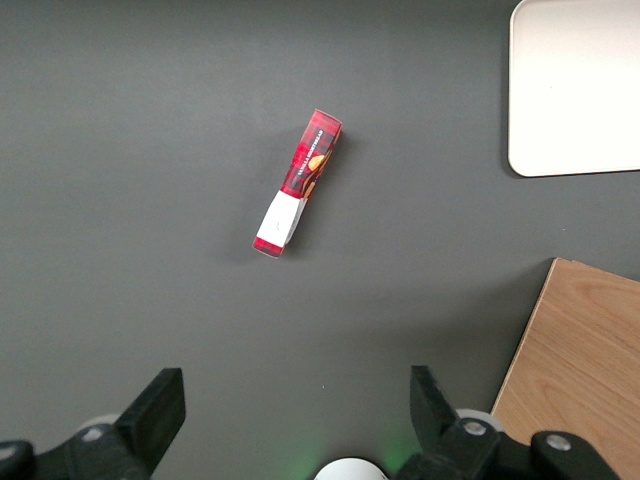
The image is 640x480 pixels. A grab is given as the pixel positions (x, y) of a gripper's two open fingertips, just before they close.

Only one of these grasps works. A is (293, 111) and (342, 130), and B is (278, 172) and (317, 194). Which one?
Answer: B

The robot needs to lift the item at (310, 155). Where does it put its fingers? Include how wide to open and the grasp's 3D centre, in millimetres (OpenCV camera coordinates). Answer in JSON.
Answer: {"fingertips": [[279, 177], [314, 194]], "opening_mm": 55, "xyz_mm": [-37, -85, 558]}

